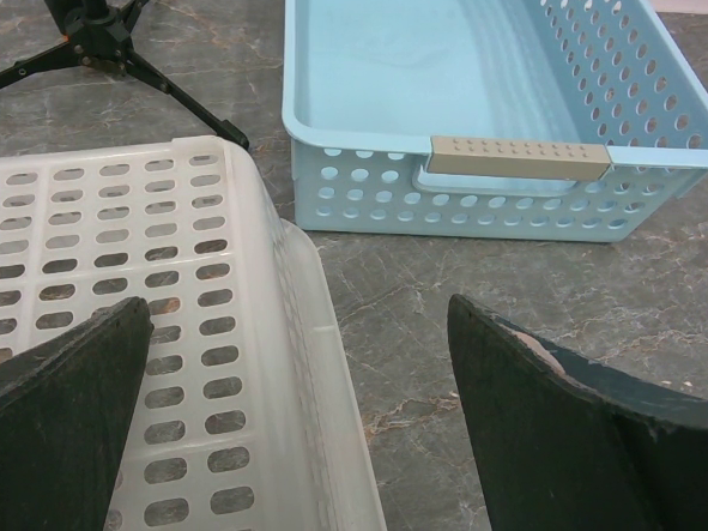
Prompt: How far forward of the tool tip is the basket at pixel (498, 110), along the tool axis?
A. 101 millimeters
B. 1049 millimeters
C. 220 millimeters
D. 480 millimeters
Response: C

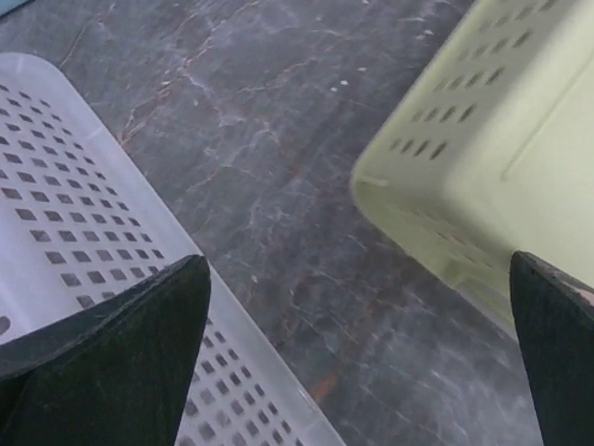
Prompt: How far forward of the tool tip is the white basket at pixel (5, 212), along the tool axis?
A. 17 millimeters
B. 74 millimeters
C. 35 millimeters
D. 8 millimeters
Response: C

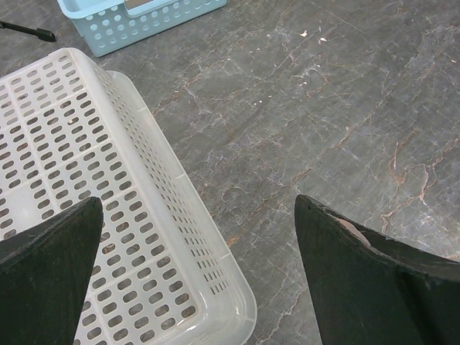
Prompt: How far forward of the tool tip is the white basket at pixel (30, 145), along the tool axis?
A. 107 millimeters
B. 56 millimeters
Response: A

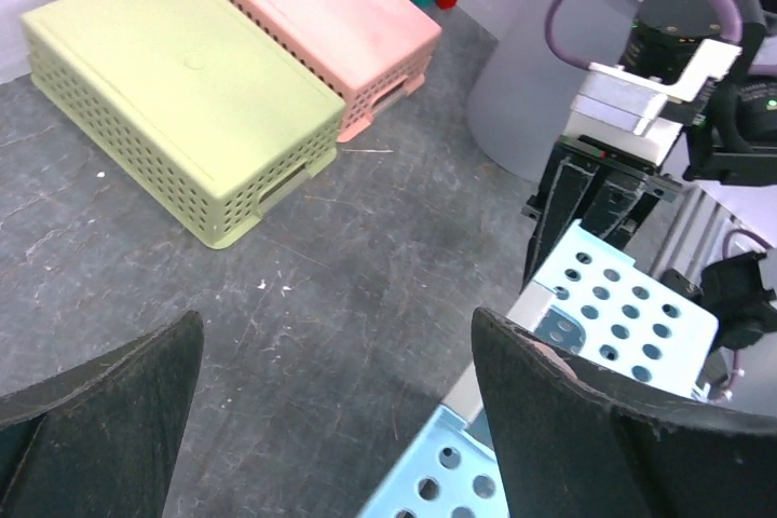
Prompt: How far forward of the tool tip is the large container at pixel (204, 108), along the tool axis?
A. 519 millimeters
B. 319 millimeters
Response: B

